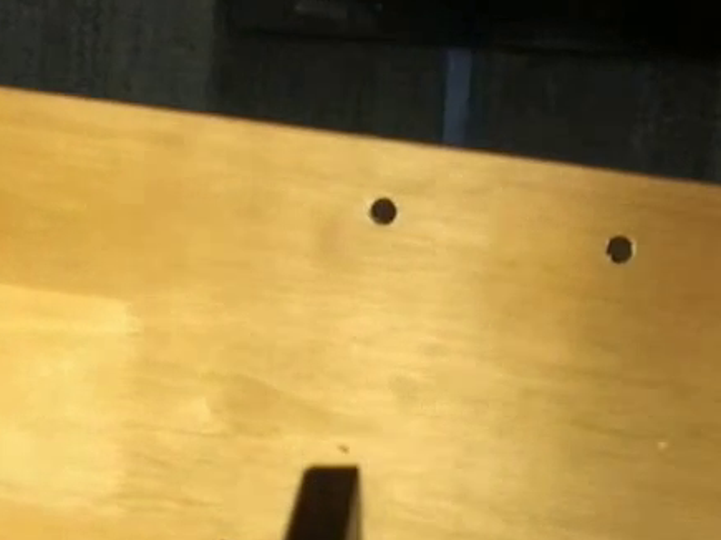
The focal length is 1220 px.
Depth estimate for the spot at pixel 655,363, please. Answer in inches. about 15.9 in
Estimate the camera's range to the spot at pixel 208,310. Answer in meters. about 0.428 m
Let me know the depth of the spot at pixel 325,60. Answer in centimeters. about 131.4 cm
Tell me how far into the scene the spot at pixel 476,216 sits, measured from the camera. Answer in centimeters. about 41.3 cm
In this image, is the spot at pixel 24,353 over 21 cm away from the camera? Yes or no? yes
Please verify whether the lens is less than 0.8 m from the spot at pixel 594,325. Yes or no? yes
